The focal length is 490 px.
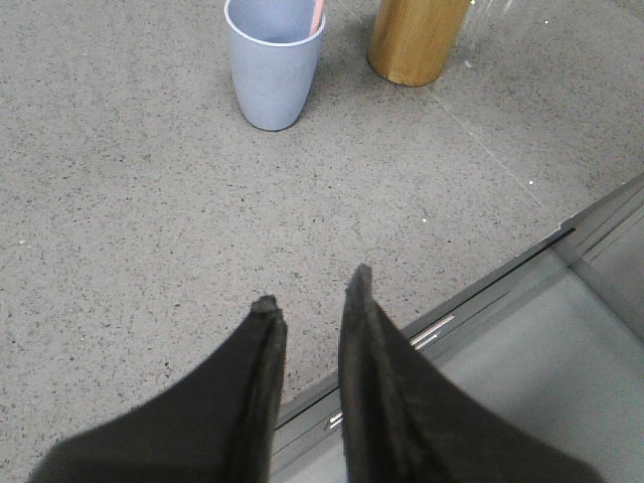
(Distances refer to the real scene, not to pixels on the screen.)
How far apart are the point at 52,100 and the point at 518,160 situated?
43.5 cm

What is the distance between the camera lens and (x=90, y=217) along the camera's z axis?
1.268 ft

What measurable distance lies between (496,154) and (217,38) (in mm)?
309

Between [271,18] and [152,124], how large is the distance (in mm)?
141

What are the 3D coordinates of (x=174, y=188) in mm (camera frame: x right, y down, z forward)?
(-123, -25, 411)

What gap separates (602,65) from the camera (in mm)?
575

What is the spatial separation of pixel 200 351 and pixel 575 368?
1108 mm

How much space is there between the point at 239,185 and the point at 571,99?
14.59 inches

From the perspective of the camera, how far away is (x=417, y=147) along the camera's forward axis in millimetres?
469

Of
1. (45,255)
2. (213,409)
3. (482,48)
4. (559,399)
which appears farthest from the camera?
(559,399)

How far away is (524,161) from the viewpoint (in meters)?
0.476

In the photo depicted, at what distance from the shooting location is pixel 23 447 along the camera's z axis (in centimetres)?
29.6

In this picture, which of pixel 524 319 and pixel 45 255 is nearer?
pixel 45 255

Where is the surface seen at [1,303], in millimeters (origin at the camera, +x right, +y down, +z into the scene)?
(-221, 58, 341)

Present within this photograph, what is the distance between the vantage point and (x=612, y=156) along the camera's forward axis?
0.494 metres

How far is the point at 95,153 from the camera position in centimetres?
42.1

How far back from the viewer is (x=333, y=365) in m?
0.345

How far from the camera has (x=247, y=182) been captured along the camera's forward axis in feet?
1.389

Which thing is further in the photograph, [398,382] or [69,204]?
[69,204]

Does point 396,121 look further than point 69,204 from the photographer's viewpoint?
Yes

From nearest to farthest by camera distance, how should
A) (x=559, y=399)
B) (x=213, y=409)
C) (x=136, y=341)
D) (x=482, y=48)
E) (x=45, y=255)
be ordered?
(x=213, y=409) → (x=136, y=341) → (x=45, y=255) → (x=482, y=48) → (x=559, y=399)

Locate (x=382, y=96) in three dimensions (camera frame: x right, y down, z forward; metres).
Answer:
(0.061, -0.125, 0.503)

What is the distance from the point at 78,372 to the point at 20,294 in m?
0.074
